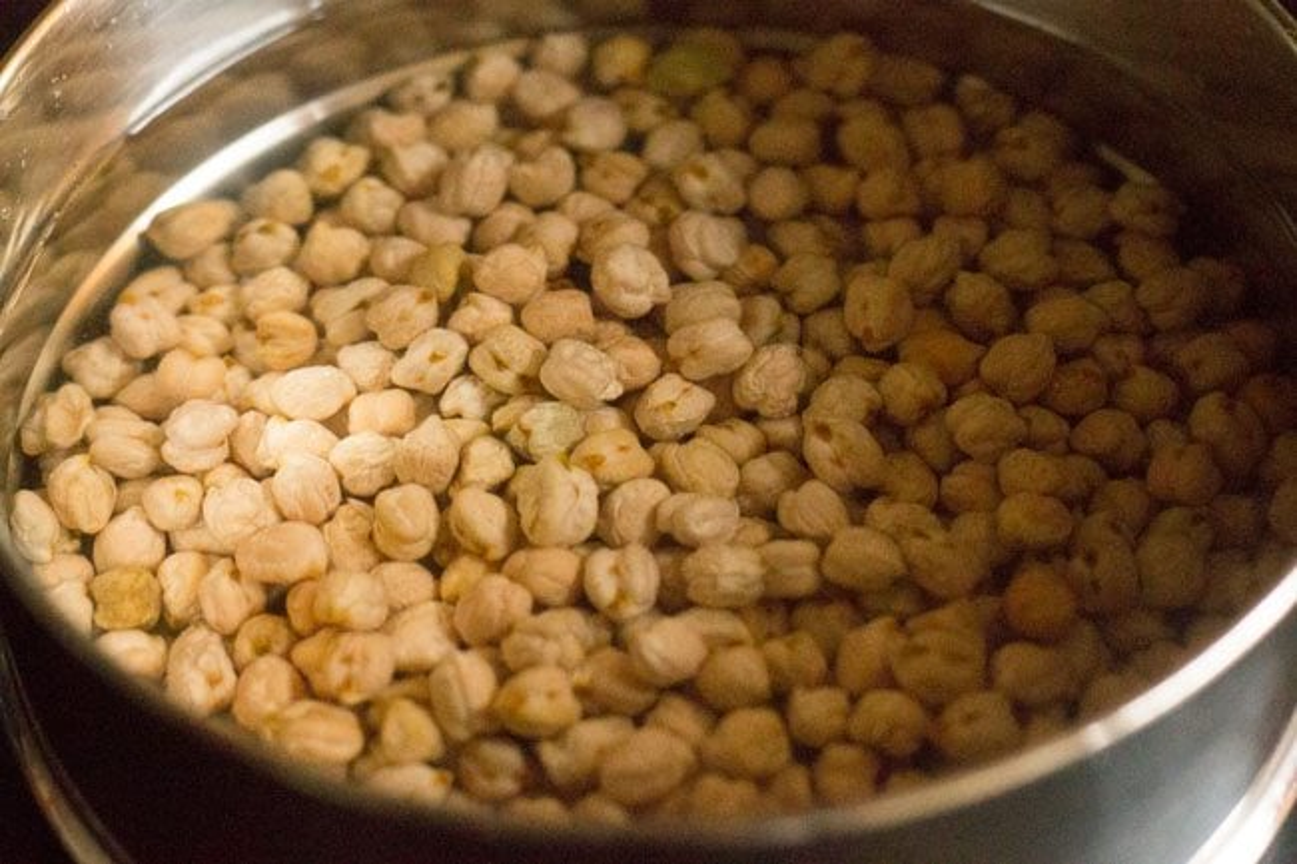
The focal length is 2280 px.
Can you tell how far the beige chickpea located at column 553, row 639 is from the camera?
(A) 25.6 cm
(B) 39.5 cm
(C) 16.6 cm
(A) 25.6 cm
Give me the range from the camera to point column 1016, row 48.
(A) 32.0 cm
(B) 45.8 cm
(A) 32.0 cm
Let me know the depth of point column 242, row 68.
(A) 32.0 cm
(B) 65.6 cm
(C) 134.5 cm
(A) 32.0 cm
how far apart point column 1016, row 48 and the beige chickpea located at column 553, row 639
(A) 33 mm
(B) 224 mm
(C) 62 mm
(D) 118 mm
(D) 118 mm
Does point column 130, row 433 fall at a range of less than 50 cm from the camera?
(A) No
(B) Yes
(B) Yes
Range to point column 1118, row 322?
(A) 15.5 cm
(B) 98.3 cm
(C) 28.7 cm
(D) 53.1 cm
(C) 28.7 cm
